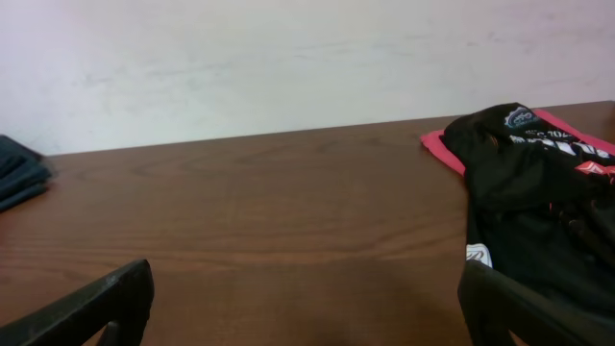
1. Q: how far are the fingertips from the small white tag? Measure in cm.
26.7
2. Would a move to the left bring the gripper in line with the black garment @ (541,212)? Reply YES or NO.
NO
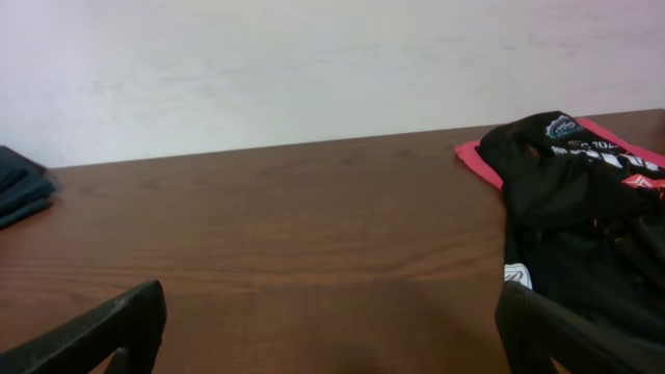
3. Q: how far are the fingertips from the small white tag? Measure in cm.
26.7
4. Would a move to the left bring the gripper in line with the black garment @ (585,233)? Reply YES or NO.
NO
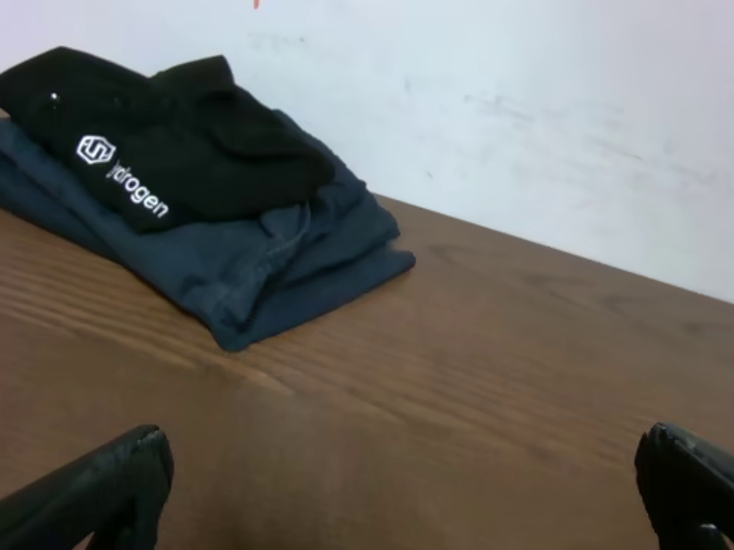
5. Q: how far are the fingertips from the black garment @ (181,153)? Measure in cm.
33.2
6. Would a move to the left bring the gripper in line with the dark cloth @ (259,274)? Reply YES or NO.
YES
